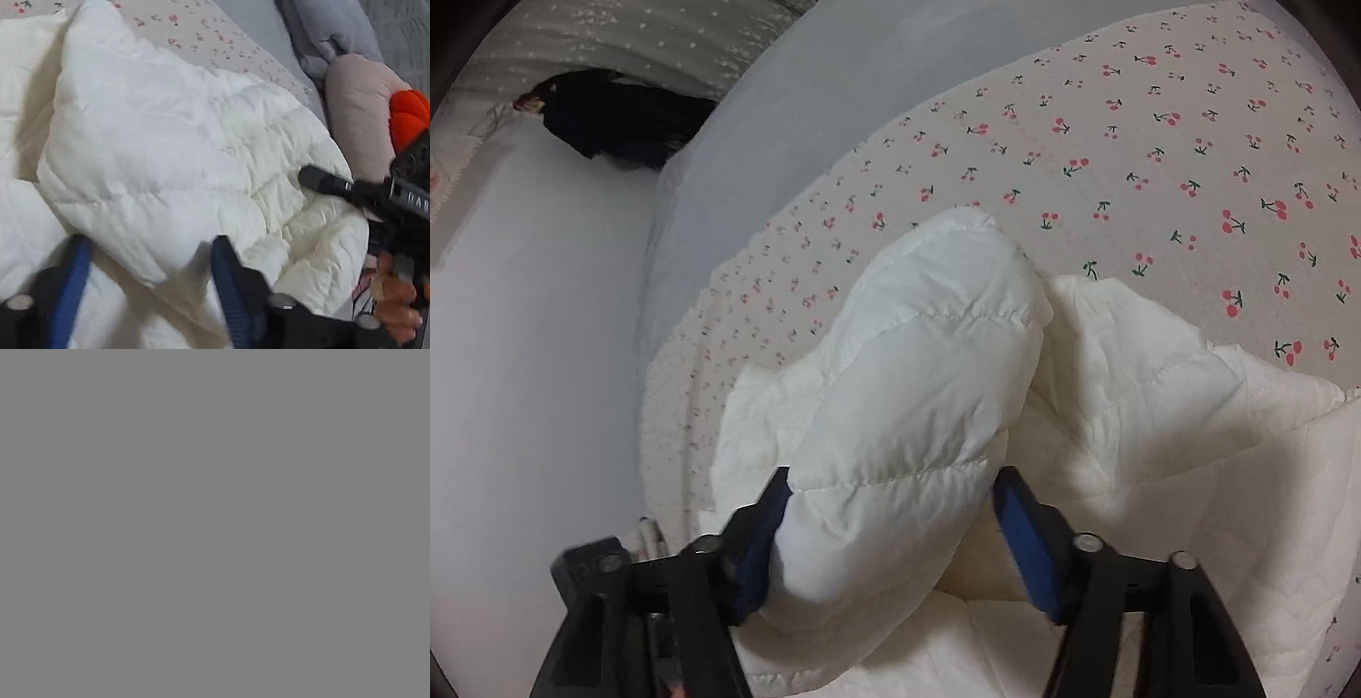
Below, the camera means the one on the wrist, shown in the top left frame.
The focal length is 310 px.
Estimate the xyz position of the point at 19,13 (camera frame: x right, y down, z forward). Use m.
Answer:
(-0.119, -0.104, 0.148)

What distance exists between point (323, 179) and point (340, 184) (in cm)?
1.4

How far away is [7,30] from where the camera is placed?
0.11 meters

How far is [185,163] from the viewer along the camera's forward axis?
124 mm

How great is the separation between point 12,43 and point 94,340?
136mm

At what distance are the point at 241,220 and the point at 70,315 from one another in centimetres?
9.1

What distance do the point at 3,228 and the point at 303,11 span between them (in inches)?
32.99

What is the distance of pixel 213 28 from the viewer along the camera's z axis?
15.17 inches

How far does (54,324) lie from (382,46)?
4.957 ft

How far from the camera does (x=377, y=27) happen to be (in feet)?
3.91

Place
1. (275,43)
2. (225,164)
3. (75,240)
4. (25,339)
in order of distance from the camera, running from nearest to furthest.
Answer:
(25,339)
(75,240)
(225,164)
(275,43)

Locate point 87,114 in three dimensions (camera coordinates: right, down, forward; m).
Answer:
(-0.045, -0.022, 0.102)

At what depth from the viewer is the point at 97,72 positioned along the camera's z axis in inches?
4.53

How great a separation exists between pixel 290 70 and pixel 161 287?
0.64 meters

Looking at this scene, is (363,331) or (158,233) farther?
(158,233)

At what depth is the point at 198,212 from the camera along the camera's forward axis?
122mm

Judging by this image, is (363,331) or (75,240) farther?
(75,240)

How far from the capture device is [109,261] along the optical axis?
0.12 meters

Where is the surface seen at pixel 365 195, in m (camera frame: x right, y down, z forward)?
(0.113, 0.016, 0.213)

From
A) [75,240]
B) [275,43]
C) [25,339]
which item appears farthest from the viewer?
[275,43]

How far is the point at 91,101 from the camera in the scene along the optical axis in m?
0.11

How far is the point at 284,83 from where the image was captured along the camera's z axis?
0.56 m
